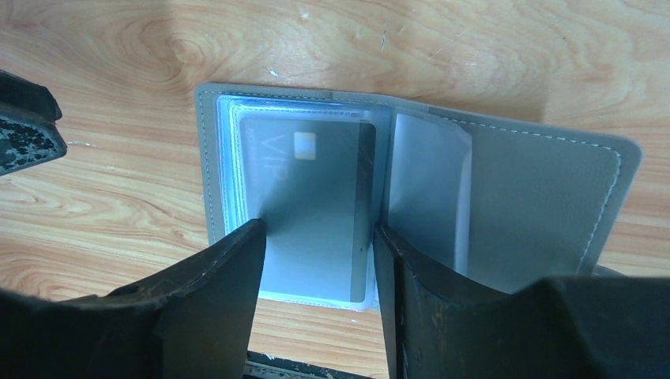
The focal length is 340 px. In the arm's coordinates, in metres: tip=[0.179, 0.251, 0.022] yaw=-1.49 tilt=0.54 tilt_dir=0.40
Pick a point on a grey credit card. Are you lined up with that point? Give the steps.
Grey credit card: pixel (317, 189)
Spot straight below the gripper: (318, 228)
Error right in the image ≈ 0.002 m
Error up in the image ≈ 0.020 m
Image right, in the arm's axes = (cos(yaw), sin(yaw)) = (cos(-1.49), sin(-1.49)) = (0.081, -0.997)
Image up, in the arm's axes = (-sin(yaw), cos(yaw)) = (0.997, 0.081)
Move = error right · image right + error up · image up = 0.002 · (0.081, -0.997) + 0.020 · (0.997, 0.081) = (0.020, 0.000) m
Goal = tip + move = (0.179, 0.251) + (0.020, 0.000) = (0.199, 0.251) m
Distance to move = √(0.020² + 0.000²) = 0.02000 m
Lined up (within 0.02 m)? 0.02000 ≥ 0.02, so no
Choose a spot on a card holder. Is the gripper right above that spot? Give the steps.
Card holder: pixel (537, 198)
Spot straight below the gripper: (318, 228)
Error right in the image ≈ 0.076 m
Error up in the image ≈ 0.029 m
Image right, in the arm's axes = (cos(yaw), sin(yaw)) = (cos(-1.49), sin(-1.49)) = (0.081, -0.997)
Image up, in the arm's axes = (-sin(yaw), cos(yaw)) = (0.997, 0.081)
Move = error right · image right + error up · image up = 0.076 · (0.081, -0.997) + 0.029 · (0.997, 0.081) = (0.035, -0.073) m
Goal = tip + move = (0.179, 0.251) + (0.035, -0.073) = (0.214, 0.178) m
Distance to move = √(0.035² + (-0.073)²) = 0.081 m
Lined up (within 0.02 m)? 0.081 ≥ 0.02, so no
